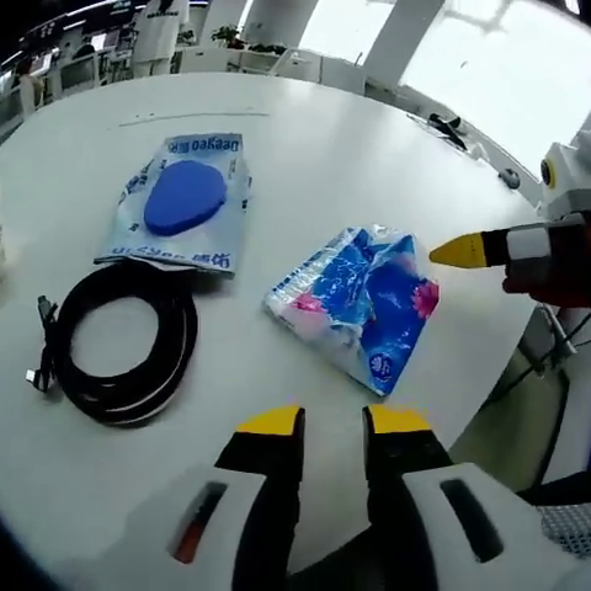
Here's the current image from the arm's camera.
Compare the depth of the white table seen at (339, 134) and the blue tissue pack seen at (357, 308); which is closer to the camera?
blue tissue pack
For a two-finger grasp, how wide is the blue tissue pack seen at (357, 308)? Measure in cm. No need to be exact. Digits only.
11
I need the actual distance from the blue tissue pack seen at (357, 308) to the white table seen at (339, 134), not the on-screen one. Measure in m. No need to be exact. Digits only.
0.44
